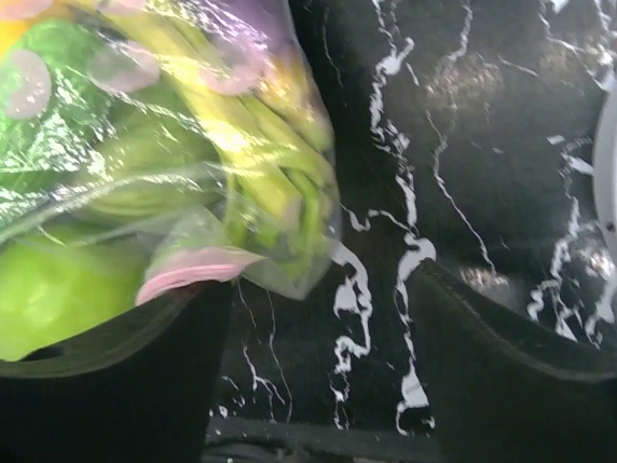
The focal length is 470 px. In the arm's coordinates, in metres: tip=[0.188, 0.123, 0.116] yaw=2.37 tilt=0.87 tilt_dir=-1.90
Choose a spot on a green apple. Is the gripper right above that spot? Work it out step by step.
Green apple: pixel (62, 285)
Where the gripper would land: (412, 225)
Error right in the picture ≈ -0.103 m
Error up in the picture ≈ -0.013 m
Picture right, in the arm's axes = (cos(yaw), sin(yaw)) = (cos(2.37), sin(2.37)) = (-0.717, 0.697)
Picture up, in the arm's axes = (-sin(yaw), cos(yaw)) = (-0.697, -0.717)
Move = error right * picture right + error up * picture up = -0.103 * (-0.717, 0.697) + (-0.013) * (-0.697, -0.717) = (0.083, -0.062) m
New position = tip + move = (0.188, 0.123) + (0.083, -0.062) = (0.271, 0.061) m
Length of the move = sqrt(0.083^2 + (-0.062)^2) = 0.104 m
Lined up (within 0.02 m)? 0.104 >= 0.02, so no
